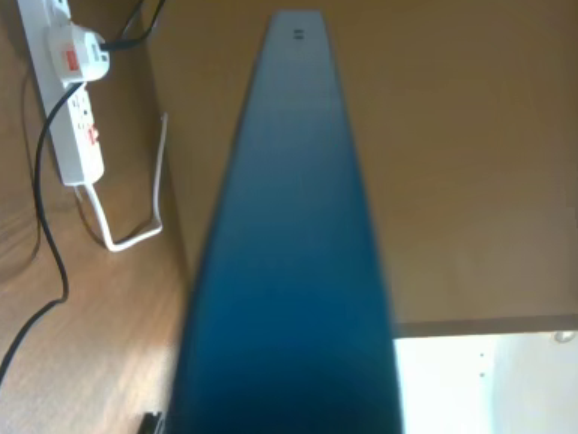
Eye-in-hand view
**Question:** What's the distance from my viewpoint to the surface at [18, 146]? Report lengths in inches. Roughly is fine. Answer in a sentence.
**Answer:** Measured from the camera, the surface at [18, 146] is 17 in away.

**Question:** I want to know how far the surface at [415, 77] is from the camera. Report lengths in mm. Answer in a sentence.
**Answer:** The estimated depth of the surface at [415, 77] from the camera is 816 mm.

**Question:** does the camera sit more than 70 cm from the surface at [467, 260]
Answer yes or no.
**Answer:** Yes.

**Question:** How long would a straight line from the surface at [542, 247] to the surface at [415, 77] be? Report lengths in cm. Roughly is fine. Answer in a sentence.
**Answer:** The direct distance between the surface at [542, 247] and the surface at [415, 77] works out to 40 cm.

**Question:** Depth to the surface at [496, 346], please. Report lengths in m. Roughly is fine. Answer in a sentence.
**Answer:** The distance from the camera to the surface at [496, 346] is 3.08 m.

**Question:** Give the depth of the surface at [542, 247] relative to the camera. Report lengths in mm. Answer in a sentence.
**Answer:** From the viewpoint of this photo, the surface at [542, 247] is 893 mm away.

